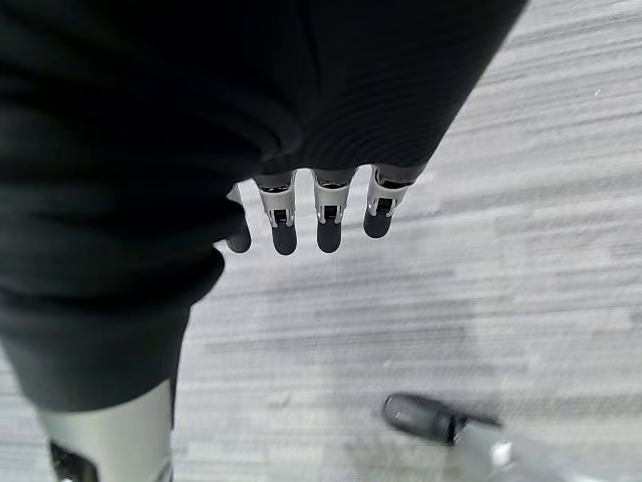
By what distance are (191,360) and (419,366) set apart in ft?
1.617

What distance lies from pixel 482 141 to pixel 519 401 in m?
0.476

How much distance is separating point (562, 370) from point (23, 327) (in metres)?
0.678

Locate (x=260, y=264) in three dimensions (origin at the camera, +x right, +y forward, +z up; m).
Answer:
(-0.101, 0.712, -0.018)

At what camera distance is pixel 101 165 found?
0.041m

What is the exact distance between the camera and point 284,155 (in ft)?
0.229

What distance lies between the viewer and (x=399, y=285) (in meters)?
0.603

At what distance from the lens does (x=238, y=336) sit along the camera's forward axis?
27.25 inches

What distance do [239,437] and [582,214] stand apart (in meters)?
0.763

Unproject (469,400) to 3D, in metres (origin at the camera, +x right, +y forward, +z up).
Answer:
(0.280, 0.540, -0.243)

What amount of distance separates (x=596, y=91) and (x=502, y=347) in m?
0.515

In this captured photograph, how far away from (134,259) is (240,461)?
0.721m

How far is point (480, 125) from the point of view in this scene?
2.085 feet

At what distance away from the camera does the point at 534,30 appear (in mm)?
658

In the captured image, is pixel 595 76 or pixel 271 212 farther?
pixel 595 76

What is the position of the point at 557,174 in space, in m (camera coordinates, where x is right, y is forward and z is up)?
(0.459, 0.577, 0.150)

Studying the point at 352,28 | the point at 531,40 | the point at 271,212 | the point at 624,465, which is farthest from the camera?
the point at 531,40

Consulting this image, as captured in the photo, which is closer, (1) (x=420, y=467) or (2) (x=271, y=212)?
(2) (x=271, y=212)

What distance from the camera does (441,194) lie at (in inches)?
24.41

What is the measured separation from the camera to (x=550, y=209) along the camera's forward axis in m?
0.568

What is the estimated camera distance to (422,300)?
587 mm

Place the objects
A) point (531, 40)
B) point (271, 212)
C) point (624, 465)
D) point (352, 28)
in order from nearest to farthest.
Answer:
point (352, 28) → point (271, 212) → point (624, 465) → point (531, 40)

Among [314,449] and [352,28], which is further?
[314,449]
